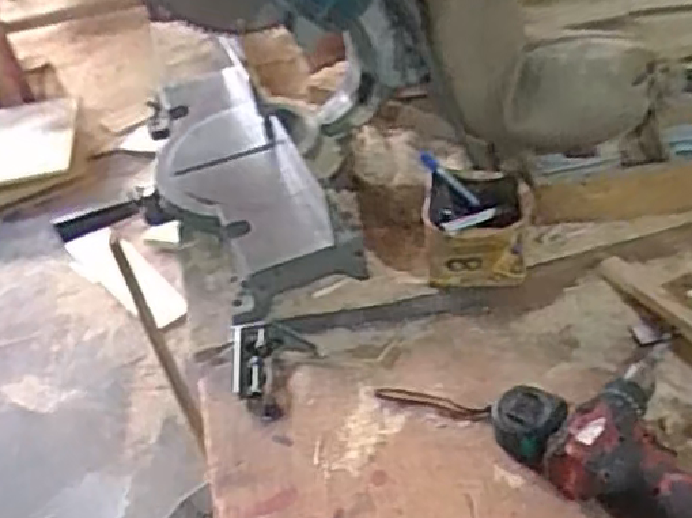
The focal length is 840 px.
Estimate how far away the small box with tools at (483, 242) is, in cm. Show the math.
Edge pixels: (478, 171), (478, 287)
Real size ≈ 12.9 cm
Apparent size = 287 − 171 = 116 px
Distance from the camera = focal length × real size ÷ apparent size = 840 × 12.9 ÷ 116 = 93.4 cm
